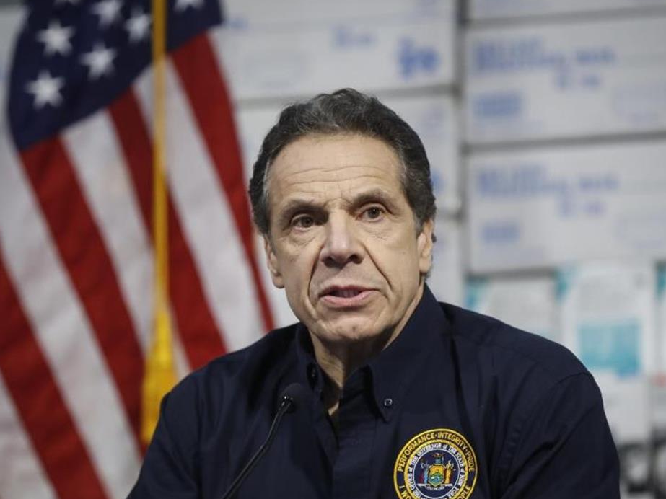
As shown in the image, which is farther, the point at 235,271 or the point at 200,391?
the point at 235,271

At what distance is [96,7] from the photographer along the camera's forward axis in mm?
5357

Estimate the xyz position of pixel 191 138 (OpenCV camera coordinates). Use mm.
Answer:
(-371, -291, 5257)

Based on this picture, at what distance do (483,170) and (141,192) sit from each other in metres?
0.90

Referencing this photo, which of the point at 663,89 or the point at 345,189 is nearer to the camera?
the point at 345,189

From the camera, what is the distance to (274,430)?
2442 millimetres

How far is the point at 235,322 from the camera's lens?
5172 millimetres

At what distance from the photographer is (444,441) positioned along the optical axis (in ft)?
8.52

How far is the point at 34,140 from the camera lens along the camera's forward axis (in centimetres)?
531

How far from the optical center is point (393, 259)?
274 cm

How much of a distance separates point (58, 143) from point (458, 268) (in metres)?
1.12

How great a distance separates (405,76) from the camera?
5.18 m

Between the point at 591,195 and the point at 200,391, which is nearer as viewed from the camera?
the point at 200,391

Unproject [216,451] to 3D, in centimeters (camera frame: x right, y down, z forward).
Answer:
(-17, 29, 286)

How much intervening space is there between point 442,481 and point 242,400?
528mm

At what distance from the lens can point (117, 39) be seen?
5.34 metres

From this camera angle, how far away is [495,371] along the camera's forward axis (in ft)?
8.93

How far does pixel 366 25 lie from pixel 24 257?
42.8 inches

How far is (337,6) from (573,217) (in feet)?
2.71

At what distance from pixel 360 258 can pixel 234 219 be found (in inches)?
101

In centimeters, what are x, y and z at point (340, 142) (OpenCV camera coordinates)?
(1, -15, 279)
